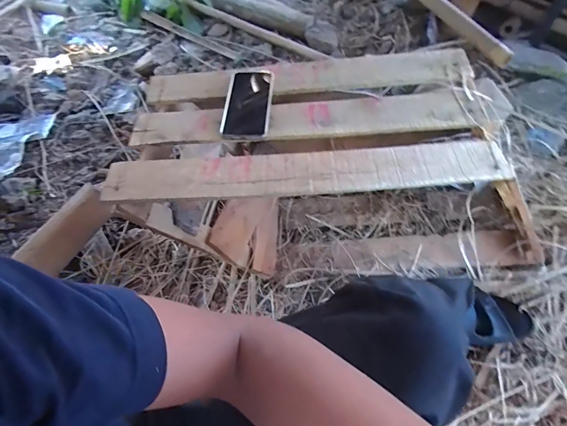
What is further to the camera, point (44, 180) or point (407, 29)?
point (407, 29)

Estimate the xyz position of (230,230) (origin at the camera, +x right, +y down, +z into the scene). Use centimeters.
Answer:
(-10.4, 3.4, 65.2)

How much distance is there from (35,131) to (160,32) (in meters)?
0.582

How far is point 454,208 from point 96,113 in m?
1.028

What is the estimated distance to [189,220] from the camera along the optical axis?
60.1 cm

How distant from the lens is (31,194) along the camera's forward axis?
2.779 feet

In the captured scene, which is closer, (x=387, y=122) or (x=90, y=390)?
(x=90, y=390)

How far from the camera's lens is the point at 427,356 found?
0.847 feet

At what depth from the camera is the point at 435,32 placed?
1193mm

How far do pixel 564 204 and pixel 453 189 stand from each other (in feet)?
0.747

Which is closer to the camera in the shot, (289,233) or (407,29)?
(289,233)

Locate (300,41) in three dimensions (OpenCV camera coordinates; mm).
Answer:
(60, -600, 1174)

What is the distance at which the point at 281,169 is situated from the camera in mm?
515

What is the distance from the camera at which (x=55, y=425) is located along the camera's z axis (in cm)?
16.9

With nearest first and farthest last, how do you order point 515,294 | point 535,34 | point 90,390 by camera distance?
point 90,390
point 515,294
point 535,34

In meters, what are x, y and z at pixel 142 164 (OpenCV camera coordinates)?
(-0.222, -0.077, 0.528)

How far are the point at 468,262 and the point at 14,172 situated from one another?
3.662 feet

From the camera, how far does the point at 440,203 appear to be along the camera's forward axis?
2.565 feet

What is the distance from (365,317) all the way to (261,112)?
1.301ft

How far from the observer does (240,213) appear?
67.8 centimetres

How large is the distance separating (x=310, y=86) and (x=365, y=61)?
0.408 ft

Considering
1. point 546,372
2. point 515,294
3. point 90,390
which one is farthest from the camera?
point 515,294

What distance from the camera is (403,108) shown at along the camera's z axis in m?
0.578
